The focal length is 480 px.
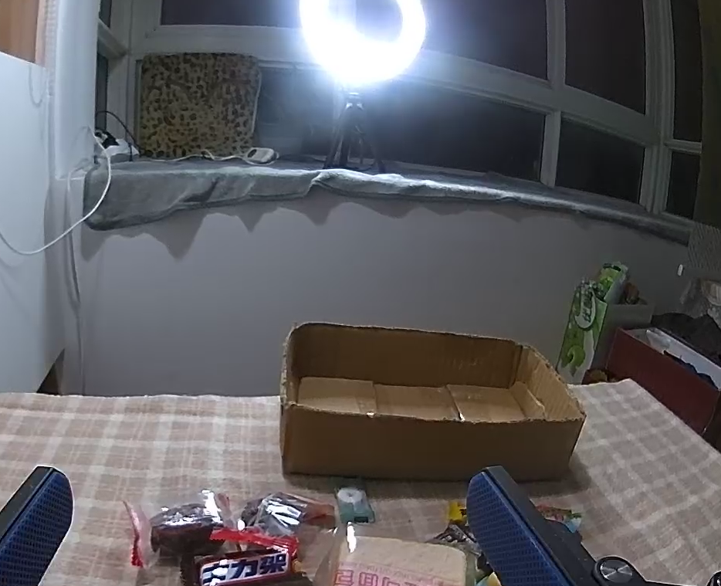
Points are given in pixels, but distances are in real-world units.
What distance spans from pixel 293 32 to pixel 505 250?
98.2 centimetres

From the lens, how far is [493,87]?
1650 millimetres

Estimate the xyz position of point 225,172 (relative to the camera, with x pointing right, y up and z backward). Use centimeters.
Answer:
(-22.3, 20.8, -76.9)

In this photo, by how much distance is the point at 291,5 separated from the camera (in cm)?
136.8

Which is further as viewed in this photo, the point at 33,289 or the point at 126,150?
the point at 126,150

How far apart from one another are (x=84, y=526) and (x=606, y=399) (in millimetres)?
570

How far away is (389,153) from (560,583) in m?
1.647

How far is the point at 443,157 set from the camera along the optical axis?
1686 mm

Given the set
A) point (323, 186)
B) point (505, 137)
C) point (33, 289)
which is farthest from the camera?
point (505, 137)

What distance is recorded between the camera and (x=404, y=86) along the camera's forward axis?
5.137ft

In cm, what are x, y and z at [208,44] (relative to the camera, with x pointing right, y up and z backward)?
(-44.1, 79.7, -130.0)

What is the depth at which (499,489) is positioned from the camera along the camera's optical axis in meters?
0.096

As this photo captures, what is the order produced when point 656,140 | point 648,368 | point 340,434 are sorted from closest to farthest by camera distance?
point 340,434
point 648,368
point 656,140

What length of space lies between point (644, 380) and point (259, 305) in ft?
2.735

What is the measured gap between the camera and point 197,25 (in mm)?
1275

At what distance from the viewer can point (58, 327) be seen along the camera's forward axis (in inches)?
28.41

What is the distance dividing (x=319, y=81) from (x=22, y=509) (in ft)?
5.086

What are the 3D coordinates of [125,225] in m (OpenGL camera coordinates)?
(-0.397, 0.124, -0.739)

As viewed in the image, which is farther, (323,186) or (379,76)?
(379,76)

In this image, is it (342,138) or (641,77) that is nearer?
(342,138)

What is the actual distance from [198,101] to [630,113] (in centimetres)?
186.3

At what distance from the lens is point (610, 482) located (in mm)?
376

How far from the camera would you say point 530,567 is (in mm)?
76
